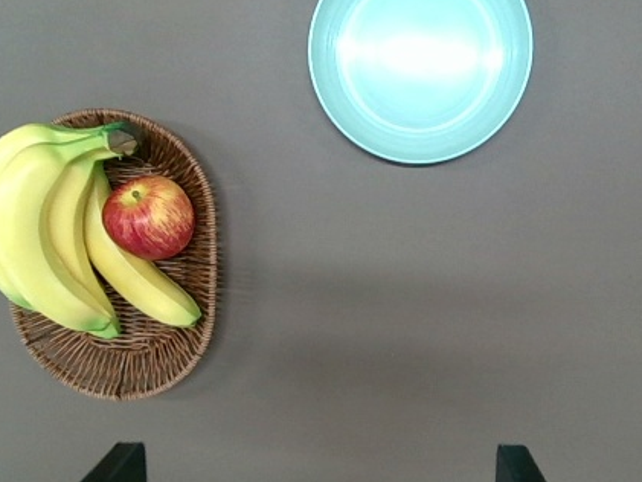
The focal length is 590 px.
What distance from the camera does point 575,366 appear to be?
0.565 metres

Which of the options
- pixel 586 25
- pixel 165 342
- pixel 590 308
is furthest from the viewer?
pixel 165 342

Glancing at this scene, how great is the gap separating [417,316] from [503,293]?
3.43 inches

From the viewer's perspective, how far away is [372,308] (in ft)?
1.907

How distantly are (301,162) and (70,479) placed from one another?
0.423 meters

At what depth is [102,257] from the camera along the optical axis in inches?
21.59

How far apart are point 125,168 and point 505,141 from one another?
360 millimetres

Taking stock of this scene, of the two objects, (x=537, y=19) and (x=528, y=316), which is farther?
(x=528, y=316)

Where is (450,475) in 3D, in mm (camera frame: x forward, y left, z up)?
(599, -133, -240)

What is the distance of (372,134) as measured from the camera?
0.538 m

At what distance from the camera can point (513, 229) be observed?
21.73 inches

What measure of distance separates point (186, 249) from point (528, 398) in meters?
0.367

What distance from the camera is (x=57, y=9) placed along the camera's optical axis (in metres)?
0.571

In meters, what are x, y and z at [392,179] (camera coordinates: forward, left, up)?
(0.559, -0.069, 0.059)

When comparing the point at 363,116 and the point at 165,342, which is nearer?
the point at 363,116

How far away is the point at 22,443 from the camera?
25.67 inches

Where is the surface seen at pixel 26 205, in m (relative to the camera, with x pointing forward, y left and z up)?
(0.487, 0.235, 0.029)

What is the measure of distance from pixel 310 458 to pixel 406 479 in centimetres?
10.1

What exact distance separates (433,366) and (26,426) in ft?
1.428

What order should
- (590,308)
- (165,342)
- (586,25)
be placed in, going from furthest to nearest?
(165,342), (590,308), (586,25)

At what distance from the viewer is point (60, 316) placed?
1.691ft

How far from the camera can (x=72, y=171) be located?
1.683 ft

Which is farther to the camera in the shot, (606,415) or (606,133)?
(606,415)
